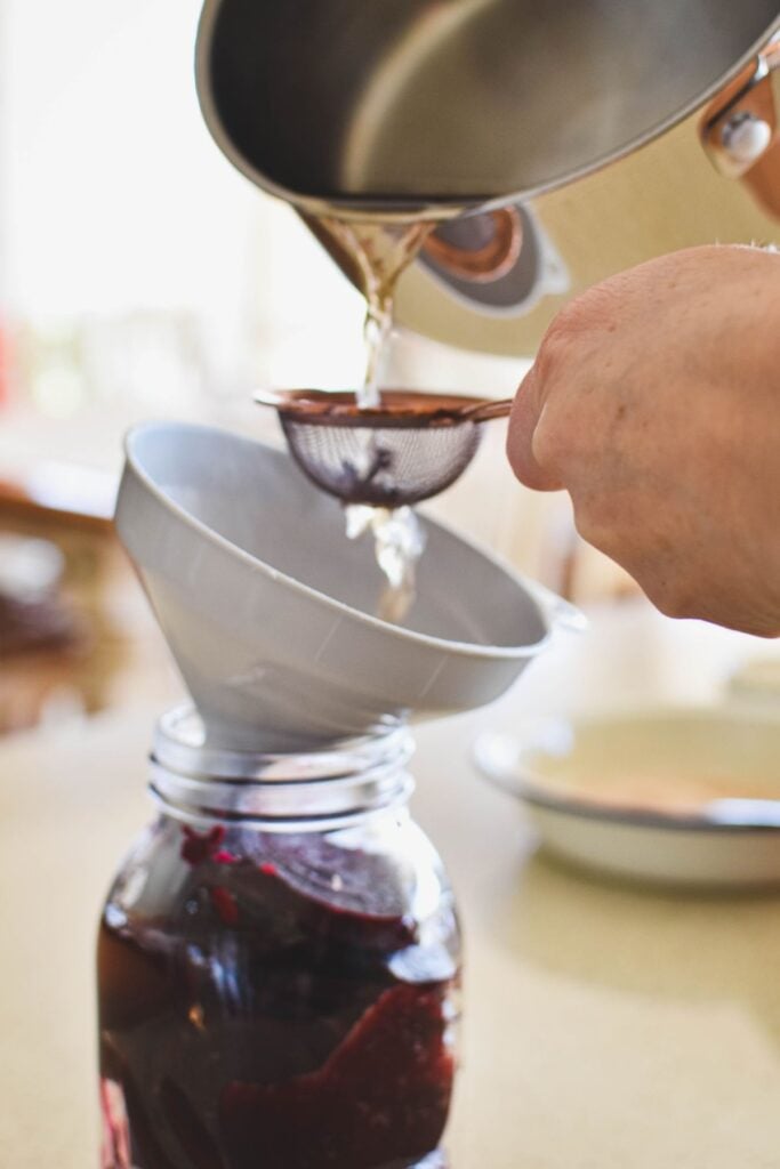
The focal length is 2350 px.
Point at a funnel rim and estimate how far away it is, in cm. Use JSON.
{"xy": [328, 598], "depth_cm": 61.7}
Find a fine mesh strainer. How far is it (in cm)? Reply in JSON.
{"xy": [382, 441], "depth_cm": 69.2}
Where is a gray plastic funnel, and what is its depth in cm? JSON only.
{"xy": [305, 598], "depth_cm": 61.6}
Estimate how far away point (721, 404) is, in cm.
52.6
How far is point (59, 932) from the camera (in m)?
0.849
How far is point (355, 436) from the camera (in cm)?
69.2
